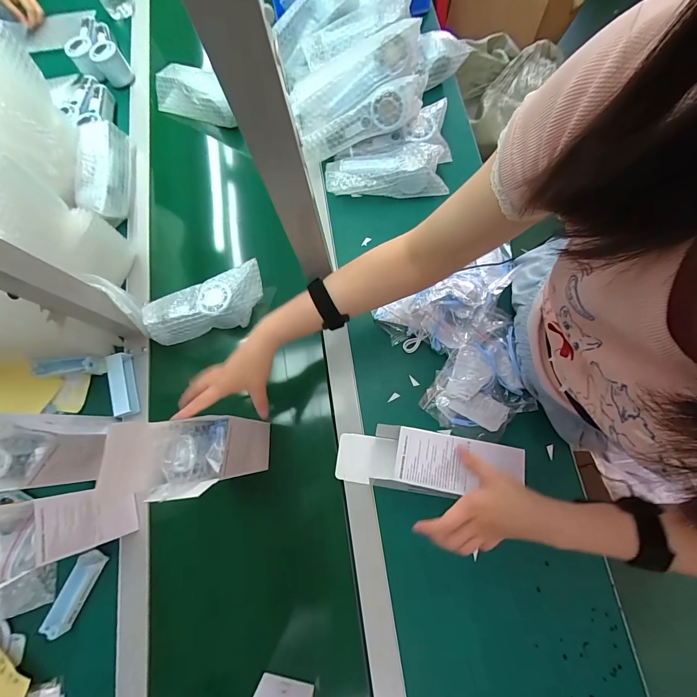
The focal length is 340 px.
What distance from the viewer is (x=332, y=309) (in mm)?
405

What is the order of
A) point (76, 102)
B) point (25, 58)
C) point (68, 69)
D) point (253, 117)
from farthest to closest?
point (68, 69) → point (76, 102) → point (25, 58) → point (253, 117)

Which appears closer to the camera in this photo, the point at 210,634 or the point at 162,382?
the point at 210,634

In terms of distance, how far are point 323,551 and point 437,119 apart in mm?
853

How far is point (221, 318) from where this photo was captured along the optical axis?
0.541 metres

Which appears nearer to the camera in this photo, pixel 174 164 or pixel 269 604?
pixel 269 604

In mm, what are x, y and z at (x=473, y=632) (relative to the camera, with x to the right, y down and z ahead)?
(198, 450, 536)

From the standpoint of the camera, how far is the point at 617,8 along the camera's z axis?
168.5cm

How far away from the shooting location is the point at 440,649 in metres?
0.525

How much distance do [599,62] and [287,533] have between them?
80.6cm

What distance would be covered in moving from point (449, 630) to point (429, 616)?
0.035 metres

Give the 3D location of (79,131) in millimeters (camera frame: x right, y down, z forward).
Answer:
(-484, -391, 608)

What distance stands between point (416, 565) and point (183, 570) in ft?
1.411

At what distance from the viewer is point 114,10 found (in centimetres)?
79.4

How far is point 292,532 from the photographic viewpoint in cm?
71.8

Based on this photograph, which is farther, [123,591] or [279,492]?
[279,492]

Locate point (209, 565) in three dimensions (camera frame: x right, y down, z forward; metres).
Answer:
(-0.264, 0.412, 0.642)

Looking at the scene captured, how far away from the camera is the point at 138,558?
58.8cm

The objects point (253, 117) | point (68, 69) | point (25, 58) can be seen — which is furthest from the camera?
point (68, 69)

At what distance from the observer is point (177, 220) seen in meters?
0.911

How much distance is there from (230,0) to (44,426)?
1.572ft

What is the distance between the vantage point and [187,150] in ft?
2.534

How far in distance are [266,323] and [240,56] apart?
0.877 ft
